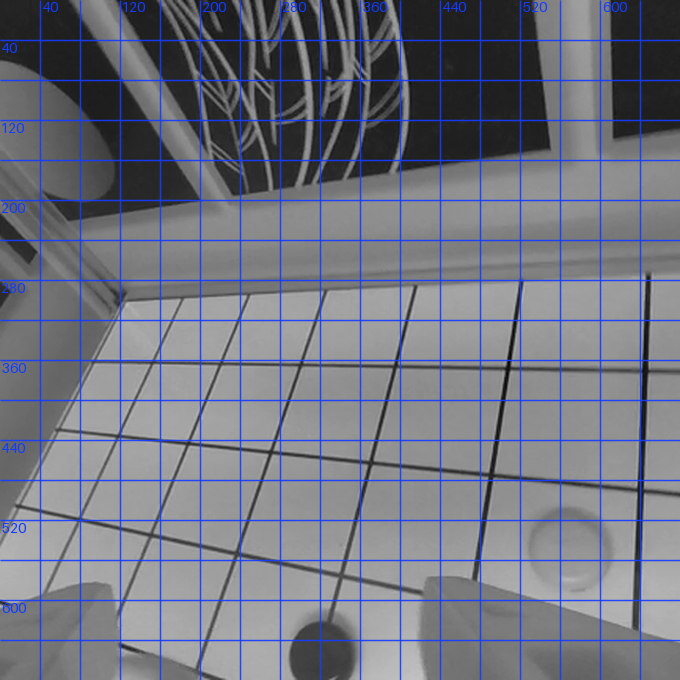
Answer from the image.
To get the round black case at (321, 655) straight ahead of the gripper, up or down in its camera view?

down

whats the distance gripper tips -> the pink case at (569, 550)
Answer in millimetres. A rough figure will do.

about 397 mm

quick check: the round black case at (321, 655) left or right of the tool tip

right

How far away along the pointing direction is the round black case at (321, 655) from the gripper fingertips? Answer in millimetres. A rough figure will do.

about 243 mm

